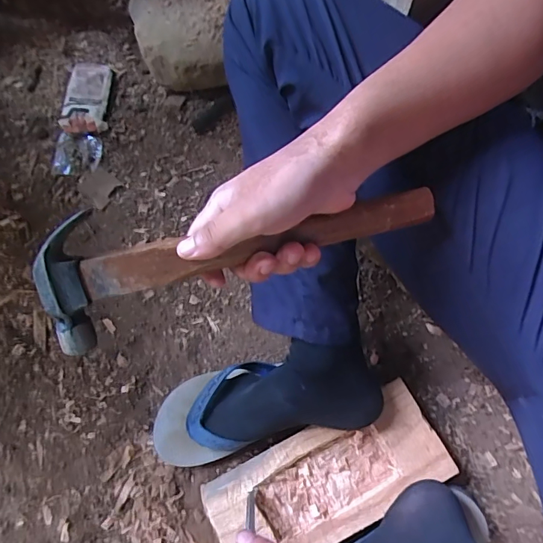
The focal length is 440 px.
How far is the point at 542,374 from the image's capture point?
1.075 ft

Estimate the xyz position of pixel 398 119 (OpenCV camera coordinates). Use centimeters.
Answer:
(8.2, -9.8, 28.2)

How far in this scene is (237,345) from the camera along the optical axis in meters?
0.582

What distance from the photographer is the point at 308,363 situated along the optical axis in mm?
449

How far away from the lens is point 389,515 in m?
0.454

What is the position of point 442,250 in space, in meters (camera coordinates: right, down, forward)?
(0.140, -0.017, 0.357)

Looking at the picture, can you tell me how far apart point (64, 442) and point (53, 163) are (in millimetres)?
411

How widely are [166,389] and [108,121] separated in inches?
16.46

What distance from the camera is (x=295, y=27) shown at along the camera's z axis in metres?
0.339

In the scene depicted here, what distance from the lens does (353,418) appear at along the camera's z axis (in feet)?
1.519

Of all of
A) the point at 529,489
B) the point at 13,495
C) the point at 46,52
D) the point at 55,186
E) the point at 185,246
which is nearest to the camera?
the point at 185,246

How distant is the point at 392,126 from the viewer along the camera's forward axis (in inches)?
11.09

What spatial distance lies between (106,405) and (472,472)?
0.462 m

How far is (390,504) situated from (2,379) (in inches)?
20.24

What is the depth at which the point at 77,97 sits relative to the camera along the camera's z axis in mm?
697

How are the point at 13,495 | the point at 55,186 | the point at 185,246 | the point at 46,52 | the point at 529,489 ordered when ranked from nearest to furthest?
the point at 185,246
the point at 529,489
the point at 13,495
the point at 55,186
the point at 46,52

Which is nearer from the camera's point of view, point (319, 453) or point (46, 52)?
point (319, 453)

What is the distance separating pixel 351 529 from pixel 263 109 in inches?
17.04

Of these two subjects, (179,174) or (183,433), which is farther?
(179,174)

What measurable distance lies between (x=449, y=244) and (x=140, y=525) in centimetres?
47.4

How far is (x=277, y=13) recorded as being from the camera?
13.52 inches

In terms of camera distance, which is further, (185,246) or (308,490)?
(308,490)

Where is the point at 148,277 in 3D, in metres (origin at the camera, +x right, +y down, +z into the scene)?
(-0.083, 0.004, 0.294)
